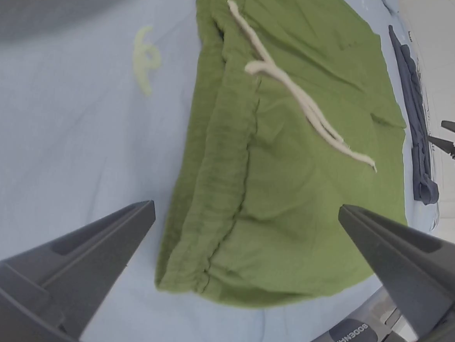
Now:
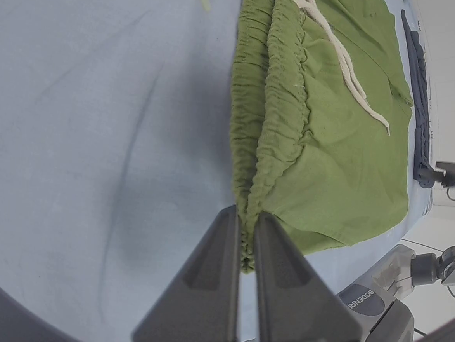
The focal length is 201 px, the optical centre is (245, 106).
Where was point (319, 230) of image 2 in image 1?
[287, 291]
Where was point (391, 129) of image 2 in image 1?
[378, 165]
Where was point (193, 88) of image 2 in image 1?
[137, 177]
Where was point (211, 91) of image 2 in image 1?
[155, 177]
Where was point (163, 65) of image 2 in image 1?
[107, 159]
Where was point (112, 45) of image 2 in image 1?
[60, 146]
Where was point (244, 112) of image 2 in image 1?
[181, 201]
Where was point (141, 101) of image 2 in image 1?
[91, 194]
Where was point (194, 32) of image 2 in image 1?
[134, 120]
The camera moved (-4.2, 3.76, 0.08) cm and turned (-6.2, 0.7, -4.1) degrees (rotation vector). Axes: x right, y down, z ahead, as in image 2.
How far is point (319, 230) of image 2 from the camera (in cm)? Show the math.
Same point in image 1: (287, 291)
Lens distortion: too large to triangulate
Estimated depth ≈ 14.1 cm
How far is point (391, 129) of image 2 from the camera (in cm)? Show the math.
Same point in image 1: (378, 165)
Lens distortion: too large to triangulate
Estimated depth ≈ 29.4 cm
